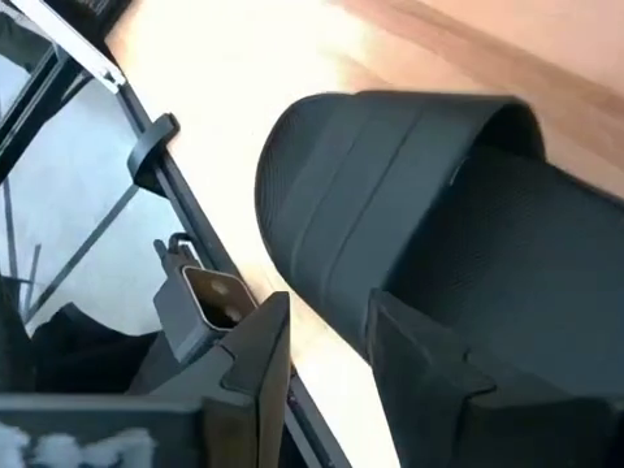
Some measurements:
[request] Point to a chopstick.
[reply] I don't see a chopstick.
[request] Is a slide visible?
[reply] Yes
